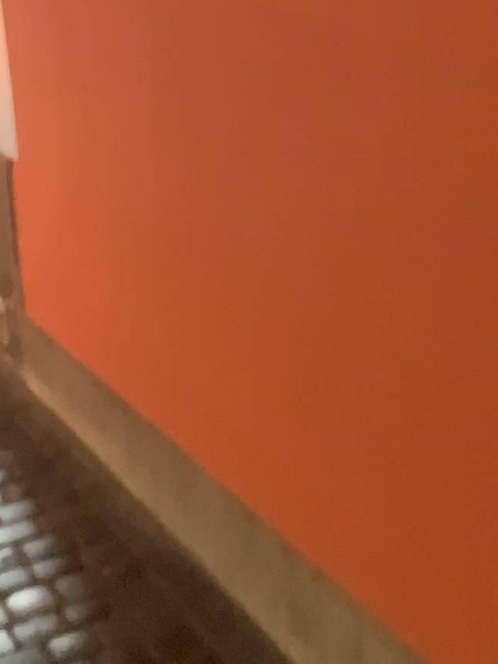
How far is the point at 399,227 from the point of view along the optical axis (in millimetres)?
1683

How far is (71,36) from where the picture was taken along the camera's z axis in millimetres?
2694

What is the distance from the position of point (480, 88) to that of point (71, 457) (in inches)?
72.5

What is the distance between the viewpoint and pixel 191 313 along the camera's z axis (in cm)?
238

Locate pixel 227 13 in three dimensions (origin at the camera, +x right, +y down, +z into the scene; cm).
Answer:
(-4, -51, 201)

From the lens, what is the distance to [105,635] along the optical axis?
2.36 meters

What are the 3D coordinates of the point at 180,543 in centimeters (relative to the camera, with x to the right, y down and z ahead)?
(-14, 45, 263)

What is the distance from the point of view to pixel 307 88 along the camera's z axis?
1828 millimetres

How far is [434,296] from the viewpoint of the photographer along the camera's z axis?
1640 millimetres

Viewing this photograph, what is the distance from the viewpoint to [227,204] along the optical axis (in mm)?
2152

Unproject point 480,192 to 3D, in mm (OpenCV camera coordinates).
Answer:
(283, -170, 1507)

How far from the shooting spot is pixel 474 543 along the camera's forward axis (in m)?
1.67

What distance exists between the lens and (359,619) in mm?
2007
